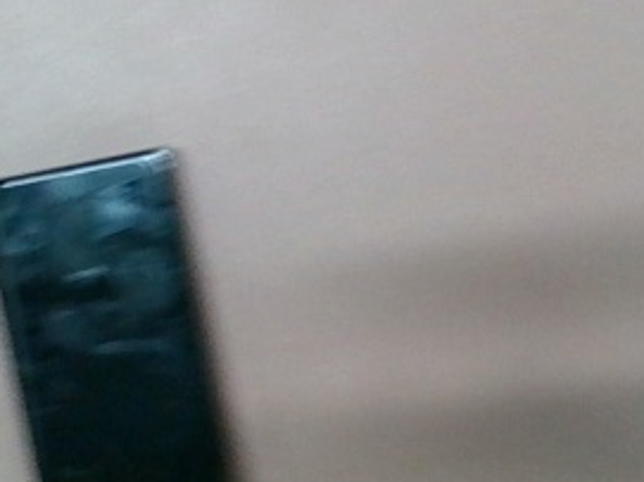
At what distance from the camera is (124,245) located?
333mm

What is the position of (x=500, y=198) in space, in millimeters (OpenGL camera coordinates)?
(64, 15, -327)

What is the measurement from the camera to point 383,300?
1.096ft

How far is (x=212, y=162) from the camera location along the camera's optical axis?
0.332 metres

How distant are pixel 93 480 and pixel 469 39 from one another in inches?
8.30

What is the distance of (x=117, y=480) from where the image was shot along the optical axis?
0.344m

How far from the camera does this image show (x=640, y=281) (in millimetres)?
328

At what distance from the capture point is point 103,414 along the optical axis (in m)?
0.340

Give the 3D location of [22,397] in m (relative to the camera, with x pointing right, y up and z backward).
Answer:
(-0.109, -0.057, -0.341)

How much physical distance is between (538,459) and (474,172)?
108 mm

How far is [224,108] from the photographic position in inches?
12.96

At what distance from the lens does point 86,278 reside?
33.4cm

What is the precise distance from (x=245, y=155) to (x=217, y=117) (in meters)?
0.017

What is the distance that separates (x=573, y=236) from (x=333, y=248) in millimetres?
86

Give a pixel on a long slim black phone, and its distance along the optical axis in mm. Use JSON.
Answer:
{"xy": [108, 373], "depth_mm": 337}
